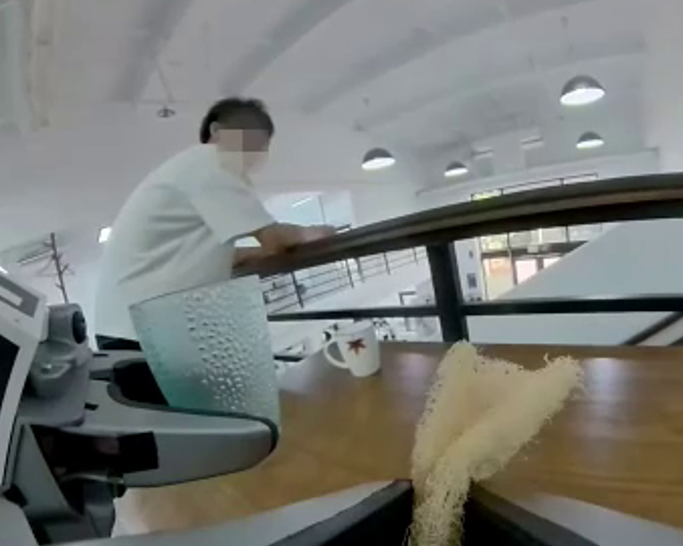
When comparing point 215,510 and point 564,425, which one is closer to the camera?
point 564,425

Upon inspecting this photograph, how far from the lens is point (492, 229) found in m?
0.565

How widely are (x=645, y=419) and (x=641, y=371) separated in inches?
4.76

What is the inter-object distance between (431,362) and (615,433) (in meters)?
0.357

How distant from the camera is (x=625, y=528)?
35 mm

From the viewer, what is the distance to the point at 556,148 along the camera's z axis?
13.342ft

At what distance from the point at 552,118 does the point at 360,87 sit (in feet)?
9.365

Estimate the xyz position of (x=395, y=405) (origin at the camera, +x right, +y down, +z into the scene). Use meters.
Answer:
(0.075, 0.203, 0.437)

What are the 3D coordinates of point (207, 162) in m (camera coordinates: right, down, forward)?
(-0.389, -0.314, 0.891)

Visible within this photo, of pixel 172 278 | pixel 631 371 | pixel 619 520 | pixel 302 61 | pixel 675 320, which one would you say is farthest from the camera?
pixel 302 61

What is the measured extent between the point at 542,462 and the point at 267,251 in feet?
3.028

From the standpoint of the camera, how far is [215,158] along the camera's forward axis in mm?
903

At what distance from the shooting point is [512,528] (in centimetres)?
5.0

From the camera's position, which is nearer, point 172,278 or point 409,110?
point 172,278

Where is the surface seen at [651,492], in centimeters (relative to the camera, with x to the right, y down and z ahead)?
(25.2, 18.3, 12.6)

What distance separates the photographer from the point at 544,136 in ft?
13.360

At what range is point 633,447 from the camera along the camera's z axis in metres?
0.179

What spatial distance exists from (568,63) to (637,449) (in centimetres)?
459.3

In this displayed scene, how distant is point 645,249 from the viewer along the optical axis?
1.147 metres

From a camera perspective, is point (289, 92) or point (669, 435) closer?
point (669, 435)

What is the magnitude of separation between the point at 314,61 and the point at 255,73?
64.8 centimetres

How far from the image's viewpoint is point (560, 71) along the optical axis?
117.94 inches

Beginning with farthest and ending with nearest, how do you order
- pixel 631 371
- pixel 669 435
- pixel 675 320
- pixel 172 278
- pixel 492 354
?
1. pixel 675 320
2. pixel 172 278
3. pixel 492 354
4. pixel 631 371
5. pixel 669 435
